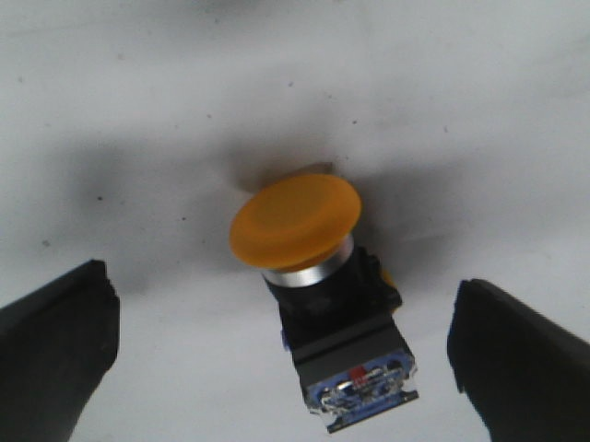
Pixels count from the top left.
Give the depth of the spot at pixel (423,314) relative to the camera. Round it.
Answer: About 17cm.
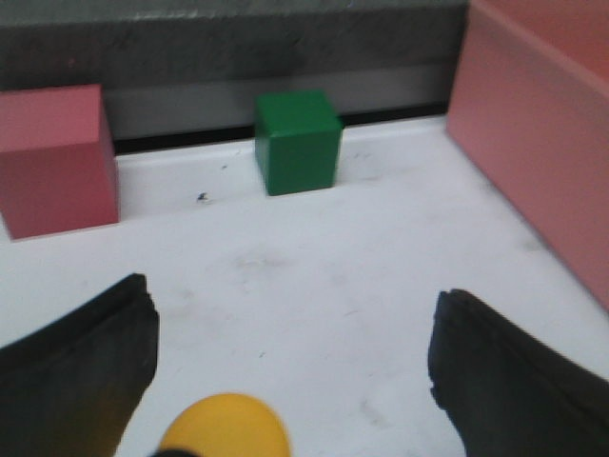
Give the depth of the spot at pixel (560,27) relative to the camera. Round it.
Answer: About 37cm.
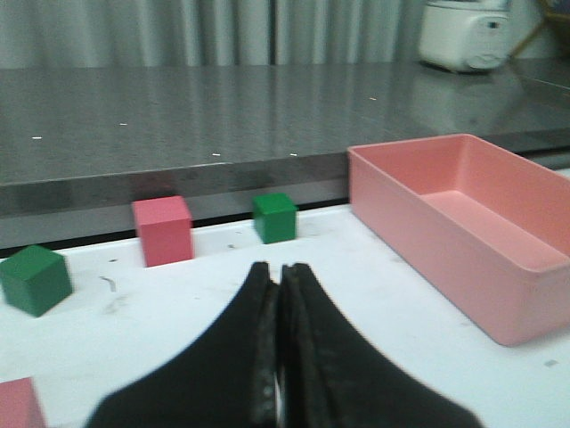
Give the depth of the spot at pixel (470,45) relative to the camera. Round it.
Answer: About 119cm.
